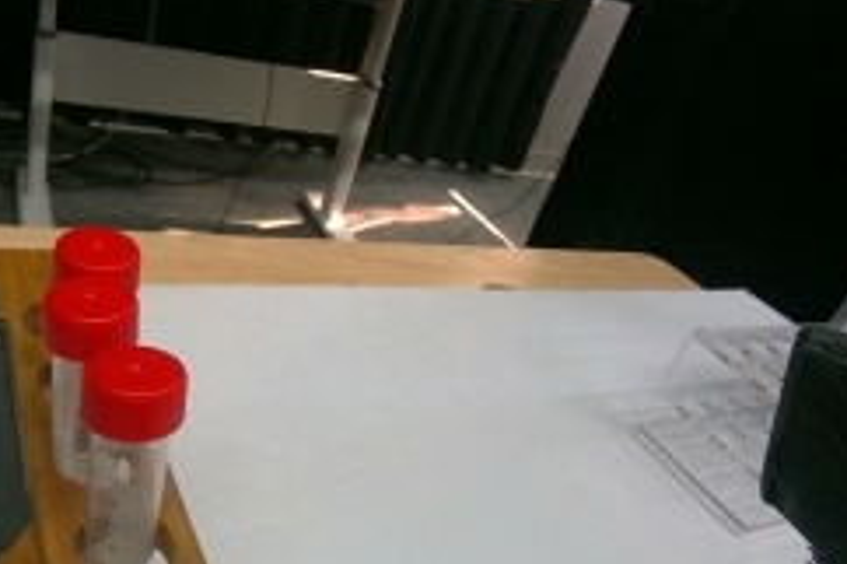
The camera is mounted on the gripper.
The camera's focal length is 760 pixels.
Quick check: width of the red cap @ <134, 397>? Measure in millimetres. 20
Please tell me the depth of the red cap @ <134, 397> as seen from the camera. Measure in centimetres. 14.5
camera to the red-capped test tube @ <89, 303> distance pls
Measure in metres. 0.167
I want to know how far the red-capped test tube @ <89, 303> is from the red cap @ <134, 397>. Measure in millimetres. 33
